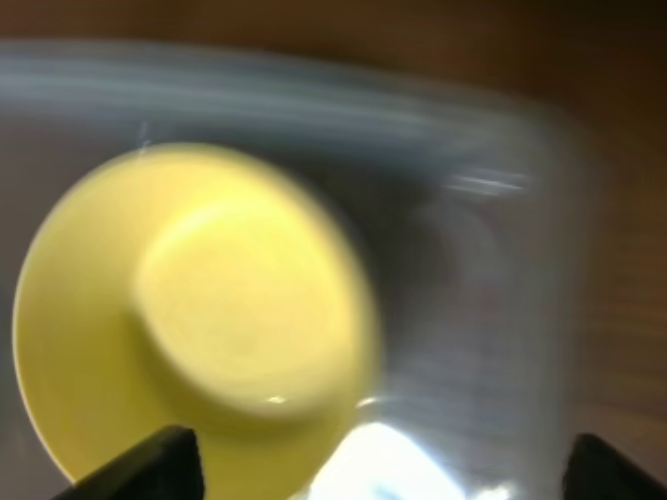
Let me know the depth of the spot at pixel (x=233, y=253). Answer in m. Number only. 0.205
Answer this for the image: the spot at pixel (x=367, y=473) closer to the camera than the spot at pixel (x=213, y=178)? no
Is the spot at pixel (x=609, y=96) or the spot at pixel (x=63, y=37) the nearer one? spot at pixel (x=609, y=96)
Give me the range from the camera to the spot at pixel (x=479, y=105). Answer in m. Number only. 0.213
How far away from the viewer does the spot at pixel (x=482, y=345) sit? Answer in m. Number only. 0.216
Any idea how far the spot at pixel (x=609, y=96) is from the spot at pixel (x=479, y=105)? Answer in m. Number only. 0.044
